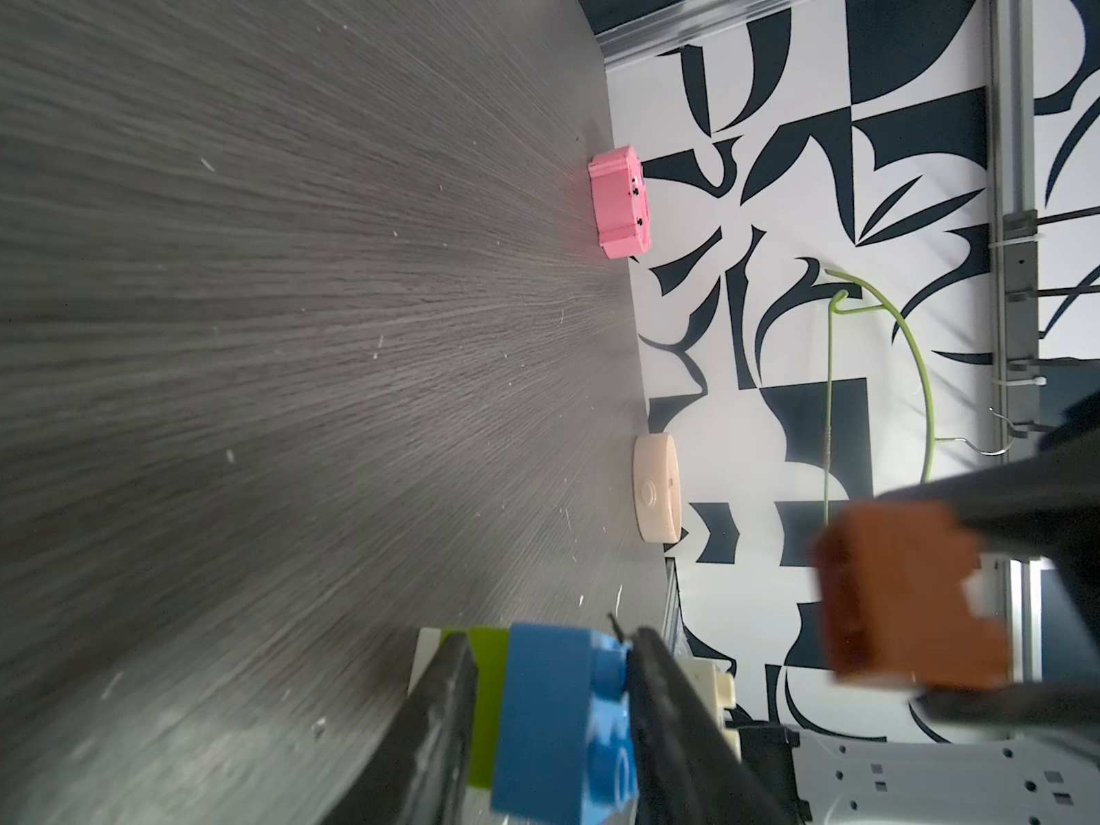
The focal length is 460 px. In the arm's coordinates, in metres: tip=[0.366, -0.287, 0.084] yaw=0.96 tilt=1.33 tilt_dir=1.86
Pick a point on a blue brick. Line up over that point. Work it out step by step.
Blue brick: at (564, 757)
Spot straight below the gripper: (307, 648)
Gap right in the image ~ -0.009 m (measured parallel to the ground, though from here the point appears right of the landing spot)
Gap up in the image ~ -0.014 m
Image right, in the arm's axes = (cos(yaw), sin(yaw)) = (cos(0.96), sin(0.96)) = (0.574, 0.819)
Image up, in the arm's axes = (-sin(yaw), cos(yaw)) = (-0.819, 0.574)
Move = gap right * image right + gap up * image up = -0.009 * (0.574, 0.819) + (-0.014) * (-0.819, 0.574) = (0.006, -0.015) m
Target = tip + move = (0.366, -0.287) + (0.006, -0.015) = (0.372, -0.302) m
Length of the move = sqrt(0.006**2 + (-0.015)**2) = 0.016 m
Lined up to begin with (within 0.02 m)? 0.016 < 0.02, so yes
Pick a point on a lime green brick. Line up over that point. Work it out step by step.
Lime green brick: at (487, 637)
Spot straight below the gripper: (307, 648)
Gap right in the image ~ -0.007 m (measured parallel to the ground, though from here the point appears right of the landing spot)
Gap up in the image ~ 0.003 m
Image right, in the arm's axes = (cos(yaw), sin(yaw)) = (cos(0.96), sin(0.96)) = (0.574, 0.819)
Image up, in the arm's axes = (-sin(yaw), cos(yaw)) = (-0.819, 0.574)
Move = gap right * image right + gap up * image up = -0.007 * (0.574, 0.819) + 0.003 * (-0.819, 0.574) = (-0.006, -0.004) m
Target = tip + move = (0.366, -0.287) + (-0.006, -0.004) = (0.360, -0.291) m
Length of the move = sqrt((-0.006)**2 + (-0.004)**2) = 0.007 m
Lined up to begin with (within 0.02 m)? 0.007 < 0.02, so yes
